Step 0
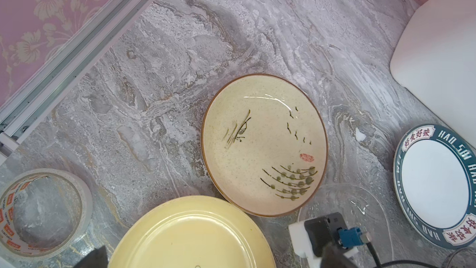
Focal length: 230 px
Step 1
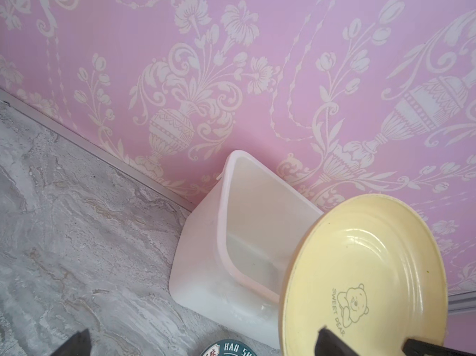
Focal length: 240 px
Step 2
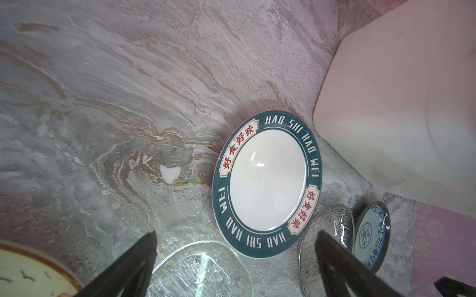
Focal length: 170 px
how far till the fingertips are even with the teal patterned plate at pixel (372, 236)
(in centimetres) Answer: 19.0
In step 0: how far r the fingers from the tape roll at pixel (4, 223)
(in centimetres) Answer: 26.5
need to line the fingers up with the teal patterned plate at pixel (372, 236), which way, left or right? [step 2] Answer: right
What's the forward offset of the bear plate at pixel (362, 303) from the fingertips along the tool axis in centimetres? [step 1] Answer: 10.9
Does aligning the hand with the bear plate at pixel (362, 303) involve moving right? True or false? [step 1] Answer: true
